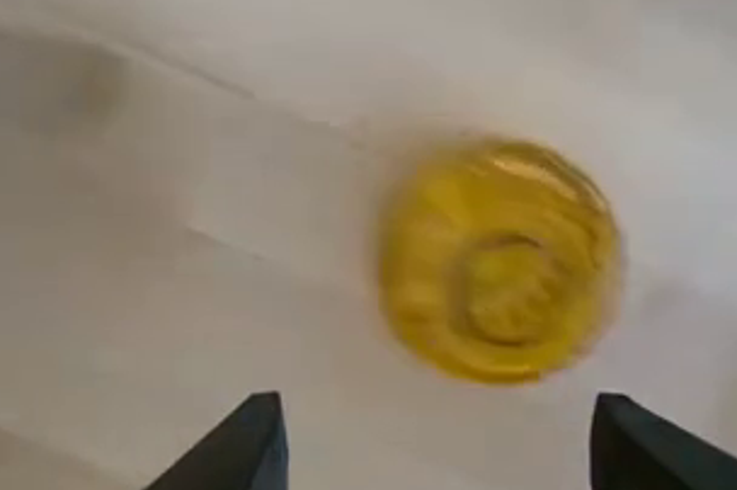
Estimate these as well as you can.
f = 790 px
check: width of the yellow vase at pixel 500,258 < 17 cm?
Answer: Yes.
